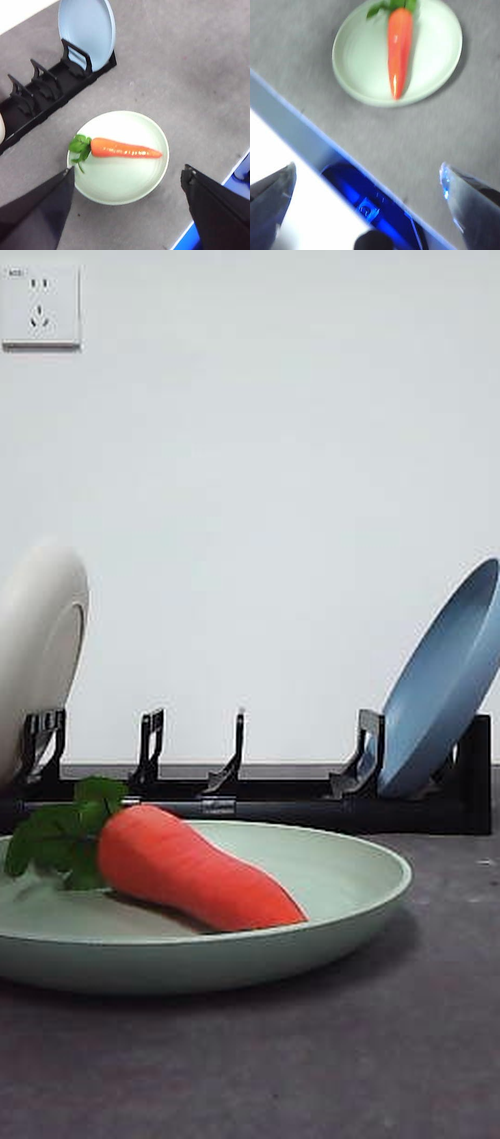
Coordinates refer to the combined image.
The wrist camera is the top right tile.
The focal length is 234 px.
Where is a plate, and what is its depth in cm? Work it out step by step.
Location: (355, 58)
Edge pixels: (332, 53), (460, 53)
Size in pixels = 460 - 332 = 128 px
Real size ≈ 19.7 cm
Depth = focal length * real size / size in pixels = 234 * 19.7 / 128 = 36.0 cm
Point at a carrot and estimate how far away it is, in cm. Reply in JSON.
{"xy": [399, 49], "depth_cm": 34.4}
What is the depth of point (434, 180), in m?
0.313
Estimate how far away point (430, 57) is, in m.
0.363
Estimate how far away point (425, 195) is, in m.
0.311
